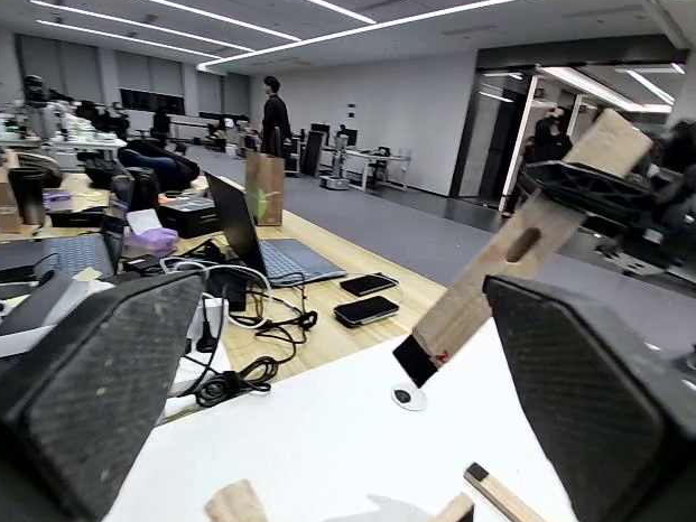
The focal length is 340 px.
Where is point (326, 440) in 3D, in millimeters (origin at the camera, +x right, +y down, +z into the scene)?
(-28, 232, 430)

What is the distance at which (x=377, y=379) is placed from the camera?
21.93 inches

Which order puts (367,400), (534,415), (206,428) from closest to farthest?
1. (534,415)
2. (206,428)
3. (367,400)

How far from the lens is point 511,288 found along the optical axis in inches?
3.29

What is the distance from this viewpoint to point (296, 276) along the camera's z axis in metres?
0.897

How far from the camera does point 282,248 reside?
1.100 m

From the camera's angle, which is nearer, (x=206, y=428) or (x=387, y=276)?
(x=206, y=428)

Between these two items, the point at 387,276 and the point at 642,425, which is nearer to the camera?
the point at 642,425

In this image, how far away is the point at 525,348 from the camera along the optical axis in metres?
0.077

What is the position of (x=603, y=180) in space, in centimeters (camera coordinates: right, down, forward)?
(16.0, -5.0, 21.7)

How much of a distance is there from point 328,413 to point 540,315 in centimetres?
45.5

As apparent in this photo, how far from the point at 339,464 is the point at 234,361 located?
25.7 centimetres

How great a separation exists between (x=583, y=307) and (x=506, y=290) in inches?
0.88

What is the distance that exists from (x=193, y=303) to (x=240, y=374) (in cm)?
45.7

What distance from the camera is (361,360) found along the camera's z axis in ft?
1.964

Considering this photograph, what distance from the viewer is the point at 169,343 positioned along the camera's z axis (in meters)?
0.077

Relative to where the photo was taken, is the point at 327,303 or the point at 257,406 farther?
the point at 327,303

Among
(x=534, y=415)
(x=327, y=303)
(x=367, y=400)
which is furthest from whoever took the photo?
(x=327, y=303)

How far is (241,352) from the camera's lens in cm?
59.2

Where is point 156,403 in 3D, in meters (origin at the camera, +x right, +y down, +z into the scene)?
(-0.041, 0.031, 0.071)

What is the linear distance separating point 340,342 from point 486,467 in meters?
0.317

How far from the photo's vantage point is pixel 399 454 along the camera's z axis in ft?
1.396

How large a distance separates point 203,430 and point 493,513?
1.159 ft
